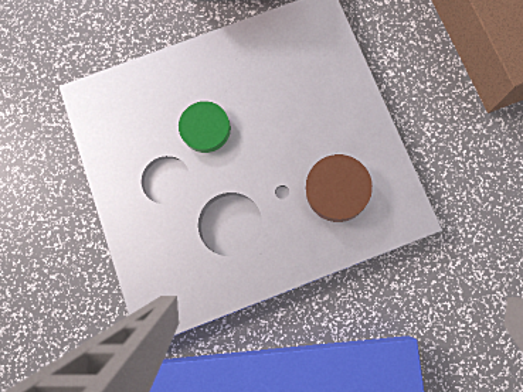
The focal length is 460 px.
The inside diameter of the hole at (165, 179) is 1.2 in.
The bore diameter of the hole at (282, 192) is 0.4 in.
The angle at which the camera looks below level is 77°.
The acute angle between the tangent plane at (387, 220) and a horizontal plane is 0°.
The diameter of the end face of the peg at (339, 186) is 1.6 in.
